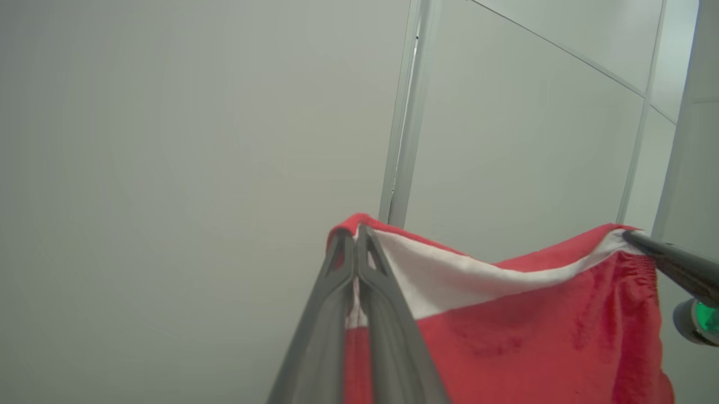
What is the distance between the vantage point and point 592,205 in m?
0.941

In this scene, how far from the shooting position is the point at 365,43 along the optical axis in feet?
1.758

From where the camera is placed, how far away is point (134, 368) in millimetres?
436

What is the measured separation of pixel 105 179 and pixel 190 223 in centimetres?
12.9

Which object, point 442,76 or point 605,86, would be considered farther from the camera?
point 605,86

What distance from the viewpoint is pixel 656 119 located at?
978mm

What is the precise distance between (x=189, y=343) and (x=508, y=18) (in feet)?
3.251

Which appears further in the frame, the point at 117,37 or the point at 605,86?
the point at 605,86

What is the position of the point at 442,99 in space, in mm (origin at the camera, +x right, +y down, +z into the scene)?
(197, -226, 637)

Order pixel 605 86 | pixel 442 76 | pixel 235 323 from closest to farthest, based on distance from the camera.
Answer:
pixel 235 323 < pixel 442 76 < pixel 605 86

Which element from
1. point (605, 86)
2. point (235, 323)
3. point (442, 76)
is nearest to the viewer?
point (235, 323)

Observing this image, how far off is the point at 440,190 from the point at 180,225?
0.544 metres

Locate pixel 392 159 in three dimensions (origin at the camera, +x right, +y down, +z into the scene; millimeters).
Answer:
(77, -82, 608)

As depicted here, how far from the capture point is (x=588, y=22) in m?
0.796

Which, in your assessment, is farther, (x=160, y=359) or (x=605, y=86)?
(x=605, y=86)

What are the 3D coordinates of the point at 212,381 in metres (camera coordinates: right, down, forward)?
(-0.266, 0.340, 0.497)

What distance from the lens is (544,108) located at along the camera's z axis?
77.2cm

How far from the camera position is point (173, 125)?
0.417 m

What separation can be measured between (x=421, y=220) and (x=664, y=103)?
1176mm

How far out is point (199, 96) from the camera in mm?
426

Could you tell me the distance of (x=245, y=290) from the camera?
50.4cm

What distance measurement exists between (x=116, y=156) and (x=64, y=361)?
12.67 inches

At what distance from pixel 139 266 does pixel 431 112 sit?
62.7 centimetres
